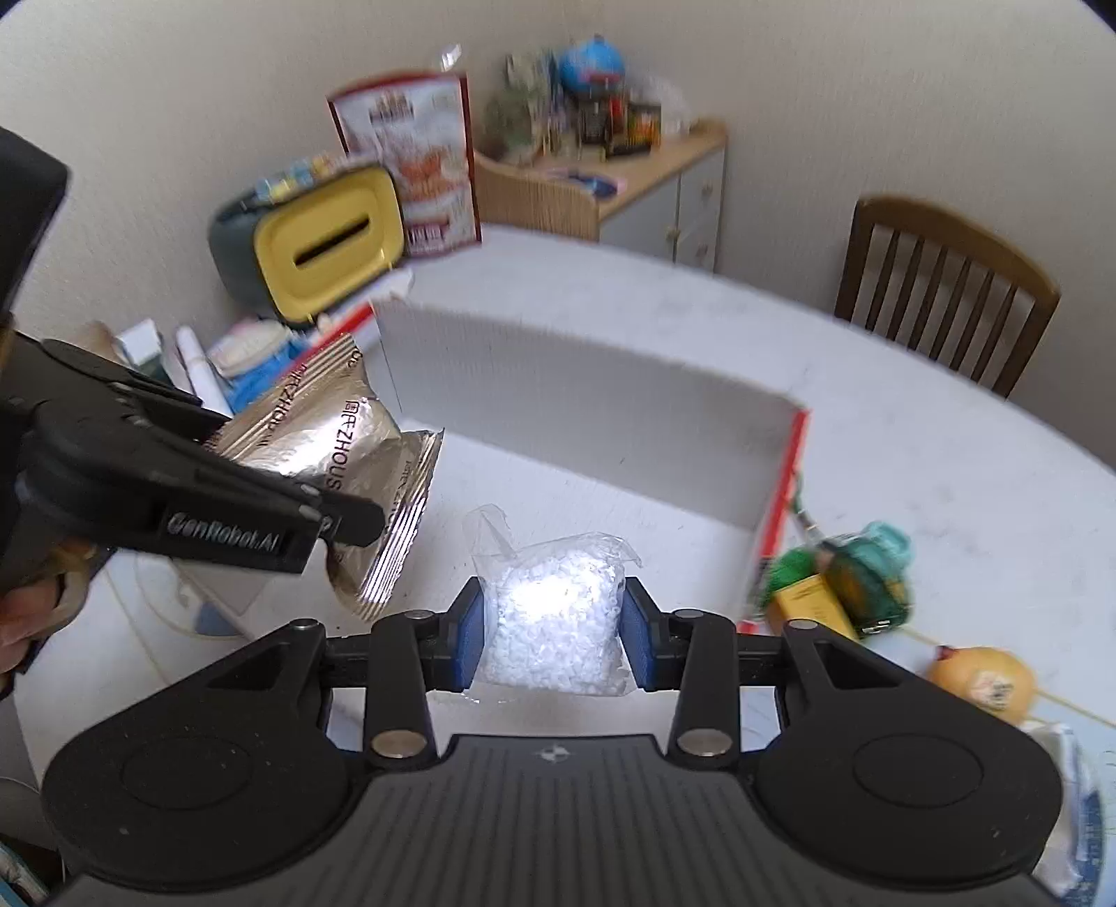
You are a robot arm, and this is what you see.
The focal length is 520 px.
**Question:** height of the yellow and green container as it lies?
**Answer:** I'd say 15 cm.

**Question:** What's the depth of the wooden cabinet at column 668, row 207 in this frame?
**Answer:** 77 cm or so.

